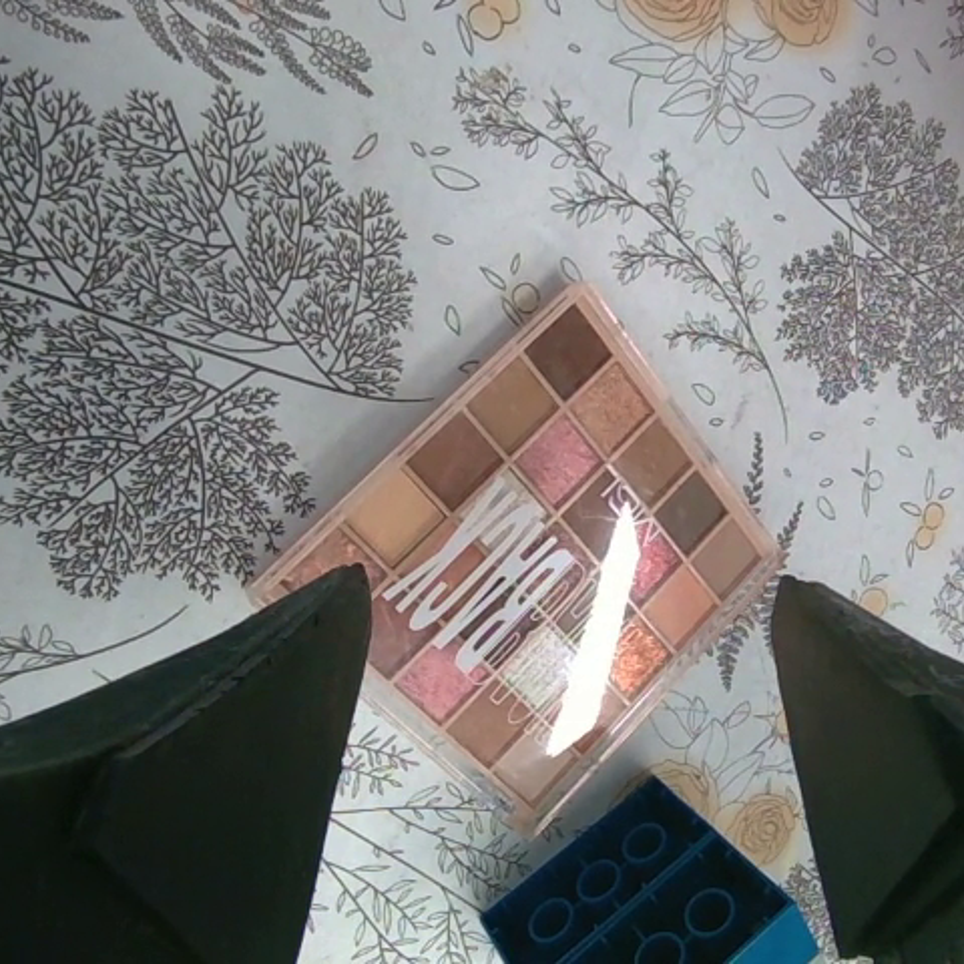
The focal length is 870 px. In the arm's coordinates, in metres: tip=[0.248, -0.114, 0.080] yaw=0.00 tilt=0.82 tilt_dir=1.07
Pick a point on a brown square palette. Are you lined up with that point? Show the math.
Brown square palette: at (533, 641)
Spot straight below the gripper: (447, 527)
Offset right in the image ≈ 0.023 m
Offset up in the image ≈ -0.033 m
Image right, in the arm's axes = (cos(yaw), sin(yaw)) = (cos(0.00), sin(0.00)) = (1.000, 0.000)
Image up, in the arm's axes = (-sin(yaw), cos(yaw)) = (0.000, 1.000)
Move = offset right * image right + offset up * image up = 0.023 * (1.000, 0.000) + (-0.033) * (0.000, 1.000) = (0.023, -0.033) m
Target = tip + move = (0.248, -0.114) + (0.023, -0.033) = (0.271, -0.147) m
Distance to move = sqrt(0.023^2 + (-0.033)^2) = 0.040 m
Lined up (within 0.02 m)? 0.040 >= 0.02, so no
